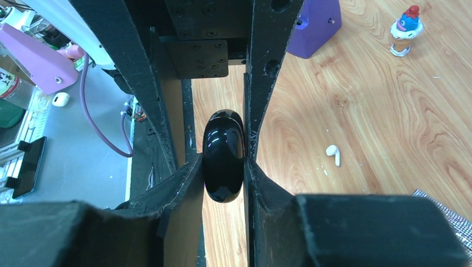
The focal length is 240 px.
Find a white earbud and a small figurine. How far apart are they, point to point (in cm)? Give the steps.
White earbud: pixel (332, 150), depth ≈ 35.8 cm
Small figurine: pixel (407, 27), depth ≈ 34.5 cm
Difference in the image plane ≈ 20.9 cm
Depth difference = 35.8 - 34.5 = 1.3 cm
Straight-line distance = √(difference in the image plane² + depth difference²) = √(20.9² + 1.3²) = 20.9 cm
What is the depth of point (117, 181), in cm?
50.6
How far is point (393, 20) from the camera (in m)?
0.42
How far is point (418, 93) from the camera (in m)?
0.35
